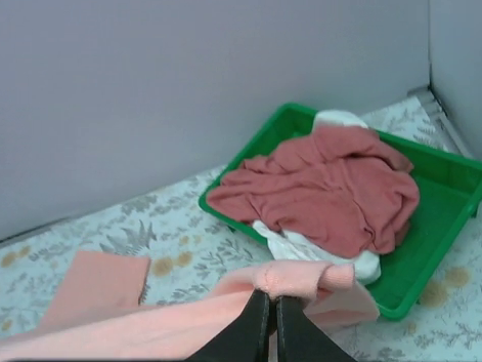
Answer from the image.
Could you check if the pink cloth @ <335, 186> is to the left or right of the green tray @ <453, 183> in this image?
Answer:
left
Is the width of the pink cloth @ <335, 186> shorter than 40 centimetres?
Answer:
yes
